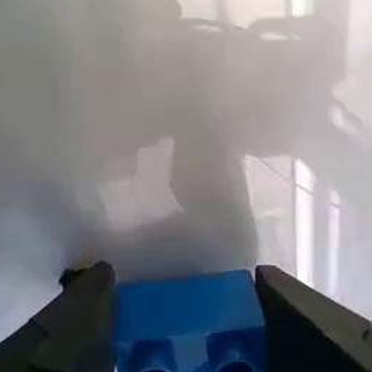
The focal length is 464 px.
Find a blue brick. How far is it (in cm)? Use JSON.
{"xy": [188, 339], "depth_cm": 8.8}
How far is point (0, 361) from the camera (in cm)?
6.2
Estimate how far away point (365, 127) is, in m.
0.095
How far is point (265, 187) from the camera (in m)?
0.099
